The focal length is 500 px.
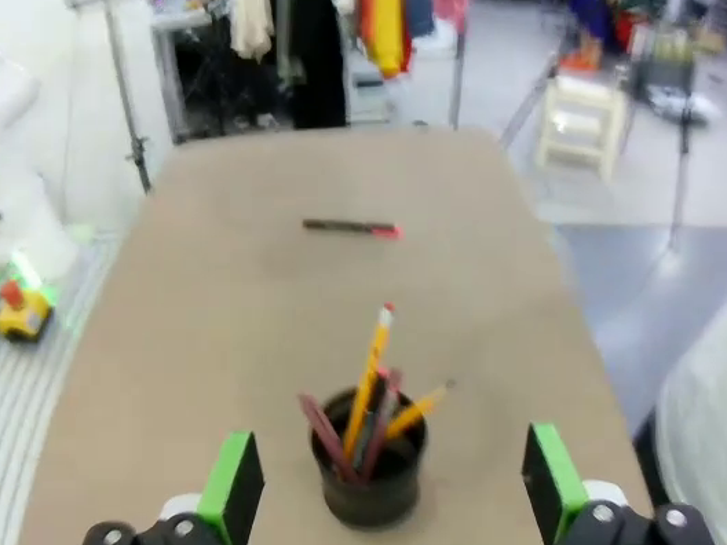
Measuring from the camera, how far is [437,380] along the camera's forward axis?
0.486 metres

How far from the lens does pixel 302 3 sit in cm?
162.9

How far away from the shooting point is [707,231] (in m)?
2.198

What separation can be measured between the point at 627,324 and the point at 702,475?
148.8 centimetres

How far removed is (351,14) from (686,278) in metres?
1.813

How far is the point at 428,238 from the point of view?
65.7 cm

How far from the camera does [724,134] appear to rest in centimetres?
317.6

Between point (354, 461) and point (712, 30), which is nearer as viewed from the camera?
point (354, 461)

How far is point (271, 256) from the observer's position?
63.9 centimetres

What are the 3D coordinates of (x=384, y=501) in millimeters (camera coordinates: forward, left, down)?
(337, -15, 166)

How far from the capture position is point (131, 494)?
39.6 cm

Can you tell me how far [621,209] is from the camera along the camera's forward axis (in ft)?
7.656

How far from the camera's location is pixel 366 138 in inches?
34.64

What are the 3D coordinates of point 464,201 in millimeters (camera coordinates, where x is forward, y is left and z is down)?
(720, -148, -105)

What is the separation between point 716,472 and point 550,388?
0.214 m

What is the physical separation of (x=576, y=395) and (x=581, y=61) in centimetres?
434.4

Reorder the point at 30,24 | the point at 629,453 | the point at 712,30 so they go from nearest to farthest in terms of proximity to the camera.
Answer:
1. the point at 629,453
2. the point at 30,24
3. the point at 712,30

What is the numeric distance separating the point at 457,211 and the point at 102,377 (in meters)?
0.513

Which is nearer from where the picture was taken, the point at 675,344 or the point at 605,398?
the point at 605,398

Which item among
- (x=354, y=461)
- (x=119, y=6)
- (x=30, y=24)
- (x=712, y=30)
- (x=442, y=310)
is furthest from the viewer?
(x=712, y=30)

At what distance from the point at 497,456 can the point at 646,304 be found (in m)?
1.754

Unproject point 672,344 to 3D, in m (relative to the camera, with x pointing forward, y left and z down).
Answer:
(1.666, -1.195, 0.268)

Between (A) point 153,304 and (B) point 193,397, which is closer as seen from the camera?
(B) point 193,397
